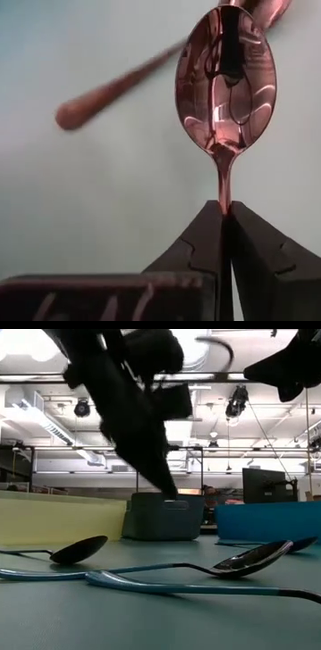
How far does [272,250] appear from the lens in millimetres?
64

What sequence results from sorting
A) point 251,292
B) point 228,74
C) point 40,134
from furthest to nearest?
1. point 40,134
2. point 228,74
3. point 251,292

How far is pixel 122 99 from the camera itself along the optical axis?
0.605ft

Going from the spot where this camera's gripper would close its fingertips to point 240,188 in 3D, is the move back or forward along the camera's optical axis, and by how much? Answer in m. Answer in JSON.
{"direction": "forward", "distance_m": 0.056}

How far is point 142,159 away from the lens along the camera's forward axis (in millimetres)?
175

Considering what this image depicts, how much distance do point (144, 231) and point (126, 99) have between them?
0.08 m

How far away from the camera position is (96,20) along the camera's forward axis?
0.652 ft

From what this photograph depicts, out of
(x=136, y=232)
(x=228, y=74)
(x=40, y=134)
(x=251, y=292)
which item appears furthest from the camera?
(x=40, y=134)

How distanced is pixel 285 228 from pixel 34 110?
16.7 centimetres

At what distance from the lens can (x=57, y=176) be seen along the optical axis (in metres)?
0.18

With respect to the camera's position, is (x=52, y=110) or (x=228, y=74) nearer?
(x=228, y=74)

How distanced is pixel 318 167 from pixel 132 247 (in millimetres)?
117

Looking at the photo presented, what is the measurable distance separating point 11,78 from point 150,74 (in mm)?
89

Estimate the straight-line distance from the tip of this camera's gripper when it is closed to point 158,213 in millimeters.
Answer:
66

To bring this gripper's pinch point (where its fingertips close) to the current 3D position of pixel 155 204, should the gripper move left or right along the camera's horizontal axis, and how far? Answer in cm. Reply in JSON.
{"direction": "left", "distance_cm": 2.7}

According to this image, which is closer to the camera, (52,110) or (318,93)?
(318,93)

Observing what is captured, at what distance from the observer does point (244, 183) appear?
16.3 cm

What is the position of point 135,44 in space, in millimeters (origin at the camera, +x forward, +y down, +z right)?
(191, -75, -15)

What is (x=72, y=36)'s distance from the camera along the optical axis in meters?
0.20

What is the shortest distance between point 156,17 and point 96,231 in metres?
0.14

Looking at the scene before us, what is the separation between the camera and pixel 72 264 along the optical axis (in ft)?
0.55

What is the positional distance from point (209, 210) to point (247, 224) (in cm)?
1.6

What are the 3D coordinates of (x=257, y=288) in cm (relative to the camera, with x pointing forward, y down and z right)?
(6.6, 3.1, 2.3)

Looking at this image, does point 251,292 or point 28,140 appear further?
point 28,140

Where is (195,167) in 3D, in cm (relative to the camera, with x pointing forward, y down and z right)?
(16.9, 0.4, 2.1)

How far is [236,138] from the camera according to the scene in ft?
0.32

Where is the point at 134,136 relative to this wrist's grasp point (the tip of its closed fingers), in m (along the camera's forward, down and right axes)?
(0.071, -0.034, -0.039)
